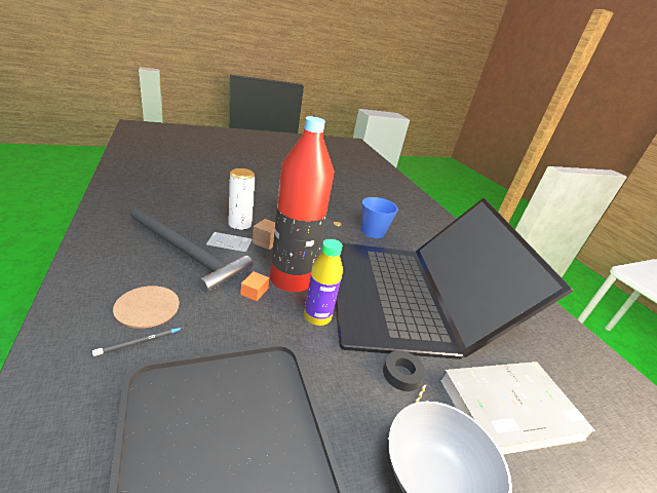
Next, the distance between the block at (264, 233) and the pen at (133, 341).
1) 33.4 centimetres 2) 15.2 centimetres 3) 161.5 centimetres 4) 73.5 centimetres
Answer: 1
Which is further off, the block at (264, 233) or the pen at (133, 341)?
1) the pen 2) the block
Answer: 2
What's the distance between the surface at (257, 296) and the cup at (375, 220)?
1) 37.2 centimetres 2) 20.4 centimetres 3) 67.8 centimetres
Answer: 1
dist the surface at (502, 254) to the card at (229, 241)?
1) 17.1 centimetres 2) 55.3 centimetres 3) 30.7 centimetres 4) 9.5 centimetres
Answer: 2
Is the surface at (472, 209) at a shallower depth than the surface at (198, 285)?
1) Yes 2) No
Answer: 2
